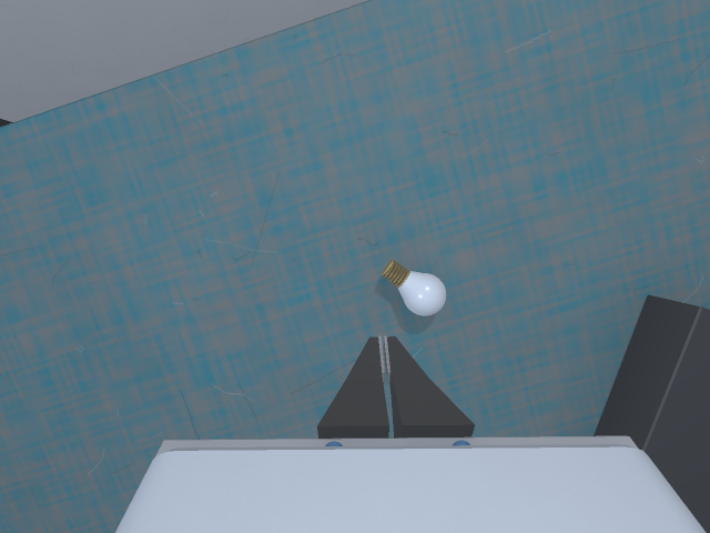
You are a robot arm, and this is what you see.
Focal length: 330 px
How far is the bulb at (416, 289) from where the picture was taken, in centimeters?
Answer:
17.8
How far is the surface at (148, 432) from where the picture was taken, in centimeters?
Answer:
21.2
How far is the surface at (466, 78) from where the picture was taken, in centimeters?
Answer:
18.5
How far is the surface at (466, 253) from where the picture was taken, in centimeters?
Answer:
19.6
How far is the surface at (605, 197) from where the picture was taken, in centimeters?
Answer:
19.2
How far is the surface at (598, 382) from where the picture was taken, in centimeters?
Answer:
20.4
